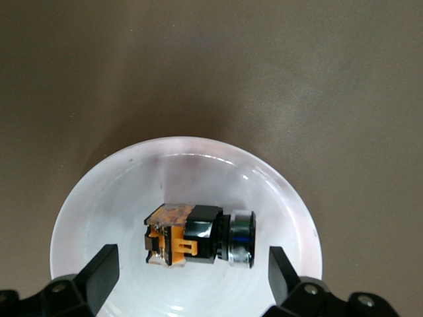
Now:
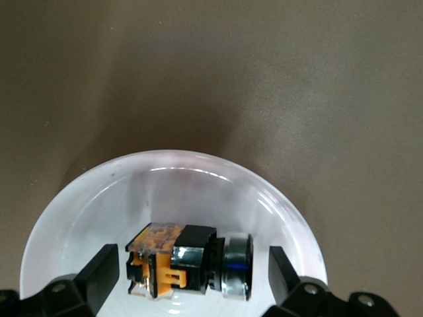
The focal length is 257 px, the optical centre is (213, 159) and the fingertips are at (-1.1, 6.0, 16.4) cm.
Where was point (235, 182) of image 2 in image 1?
[240, 166]
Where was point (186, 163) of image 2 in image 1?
[196, 149]
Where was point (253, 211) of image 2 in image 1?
[256, 191]
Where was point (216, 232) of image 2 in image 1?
[222, 211]
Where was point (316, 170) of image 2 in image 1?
[312, 157]
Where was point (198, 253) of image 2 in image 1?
[207, 226]
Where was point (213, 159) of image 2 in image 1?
[221, 145]
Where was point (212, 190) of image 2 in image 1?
[219, 173]
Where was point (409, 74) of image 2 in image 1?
[394, 71]
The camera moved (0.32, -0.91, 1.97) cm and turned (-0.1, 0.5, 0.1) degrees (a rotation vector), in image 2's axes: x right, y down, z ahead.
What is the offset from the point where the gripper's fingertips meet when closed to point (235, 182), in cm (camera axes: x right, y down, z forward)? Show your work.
In image 1: (240, 166)
Lens distortion: small
With the camera's turn undone = (240, 166) rotated by (0.1, -0.5, -0.1) degrees = (238, 166)
Shift in y = 166 - 182 = -16 px
Pixels from centre = 166 - 159 = 7 px
Depth = (focal length * move down - pixels from centre * move ahead) / shift = (257 * (-0.91) - 7 * 1.97) / (-16) = (-233.87 - 13.79) / (-16) = -247.66 / (-16) = 15.5 cm
Right of the camera = (x - centre x) * depth / focal length = (235 - 213) * 15.5 / 257 = 1.3 cm
Down from the camera = (y - centre y) * depth / focal length = (182 - 159) * 15.5 / 257 = 1.4 cm
From the fingertips = (right, down, depth) - fingertips = (1.3, 1.4, 15.5) - (-1.1, 6.0, 16.4) = (2.4, -4.6, -0.9) cm
Is that point where the fingertips would close? no
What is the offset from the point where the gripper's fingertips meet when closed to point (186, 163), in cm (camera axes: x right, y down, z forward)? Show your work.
In image 1: (196, 149)
Lens distortion: small
With the camera's turn undone = (196, 149) rotated by (0.1, -0.5, -0.1) degrees = (194, 149)
Shift in y = 149 - 163 = -14 px
Pixels from centre = 149 - 159 = -10 px
Depth = (focal length * move down - pixels from centre * move ahead) / shift = (257 * (-0.91) - (-10) * 1.97) / (-14) = (-233.87 - (-19.7)) / (-14) = -214.17 / (-14) = 15.3 cm
Right of the camera = (x - centre x) * depth / focal length = (186 - 213) * 15.3 / 257 = -1.6 cm
Down from the camera = (y - centre y) * depth / focal length = (163 - 159) * 15.3 / 257 = 0.2 cm
From the fingertips = (right, down, depth) - fingertips = (-1.6, 0.2, 15.3) - (-1.1, 6.0, 16.4) = (-0.5, -5.8, -1.1) cm
Is that point where the fingertips would close? no
